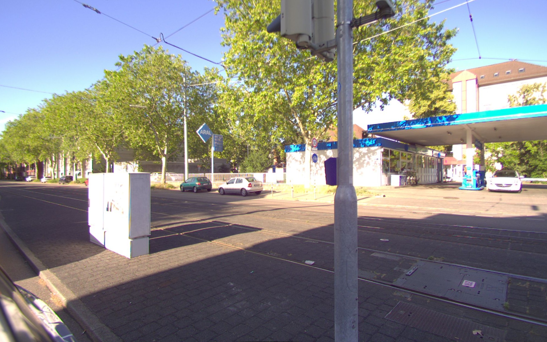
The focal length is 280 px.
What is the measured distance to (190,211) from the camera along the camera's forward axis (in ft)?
35.0

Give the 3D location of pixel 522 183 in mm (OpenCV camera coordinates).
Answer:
(16221, 842, 18220)

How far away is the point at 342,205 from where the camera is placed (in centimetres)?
1435

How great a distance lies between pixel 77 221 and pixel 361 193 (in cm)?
1530

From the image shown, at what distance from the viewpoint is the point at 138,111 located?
95.6 ft

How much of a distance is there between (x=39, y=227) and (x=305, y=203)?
1098 centimetres

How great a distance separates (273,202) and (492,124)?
1660 cm

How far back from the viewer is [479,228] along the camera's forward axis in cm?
696

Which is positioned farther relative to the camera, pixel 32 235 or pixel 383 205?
pixel 383 205

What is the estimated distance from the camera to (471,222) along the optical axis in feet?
26.7

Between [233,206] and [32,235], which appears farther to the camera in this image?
[233,206]

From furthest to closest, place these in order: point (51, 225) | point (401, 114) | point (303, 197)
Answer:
point (401, 114) > point (303, 197) > point (51, 225)

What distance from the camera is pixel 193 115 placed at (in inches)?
1283

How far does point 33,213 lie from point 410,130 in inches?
930

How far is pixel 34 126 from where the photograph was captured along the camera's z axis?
60.2m

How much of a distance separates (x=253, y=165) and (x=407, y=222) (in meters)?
26.4

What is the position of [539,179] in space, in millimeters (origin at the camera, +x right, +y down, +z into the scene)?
(34927, 1243, 36693)

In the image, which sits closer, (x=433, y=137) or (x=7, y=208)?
(x=7, y=208)

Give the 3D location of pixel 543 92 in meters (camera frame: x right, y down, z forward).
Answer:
(40.29, -11.11, 41.75)

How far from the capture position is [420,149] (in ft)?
103

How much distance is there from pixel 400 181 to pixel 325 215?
54.8ft

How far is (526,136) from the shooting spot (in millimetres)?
26070

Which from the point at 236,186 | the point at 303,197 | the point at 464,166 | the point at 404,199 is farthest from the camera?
the point at 464,166
